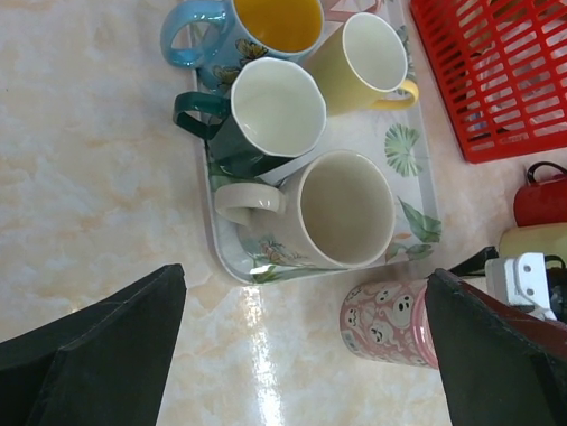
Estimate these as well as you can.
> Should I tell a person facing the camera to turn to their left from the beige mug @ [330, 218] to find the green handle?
no
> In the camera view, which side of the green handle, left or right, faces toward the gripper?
right
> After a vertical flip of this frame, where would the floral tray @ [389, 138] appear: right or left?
right
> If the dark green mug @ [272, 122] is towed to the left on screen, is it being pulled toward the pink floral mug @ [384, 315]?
no
